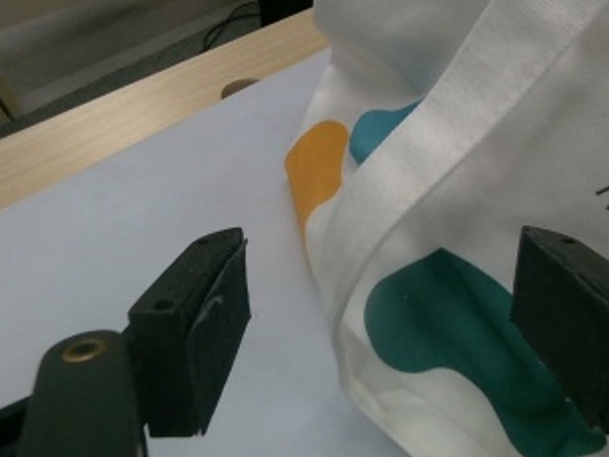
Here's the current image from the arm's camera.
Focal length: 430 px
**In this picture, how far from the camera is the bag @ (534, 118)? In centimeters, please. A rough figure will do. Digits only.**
15

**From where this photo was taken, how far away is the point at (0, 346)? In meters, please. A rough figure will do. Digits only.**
0.25

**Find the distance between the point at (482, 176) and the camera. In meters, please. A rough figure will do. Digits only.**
0.16

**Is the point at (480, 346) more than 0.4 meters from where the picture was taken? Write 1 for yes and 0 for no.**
0

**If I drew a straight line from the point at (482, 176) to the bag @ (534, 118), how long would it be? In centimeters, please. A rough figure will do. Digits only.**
3

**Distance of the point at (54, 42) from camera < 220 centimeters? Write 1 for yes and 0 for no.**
1

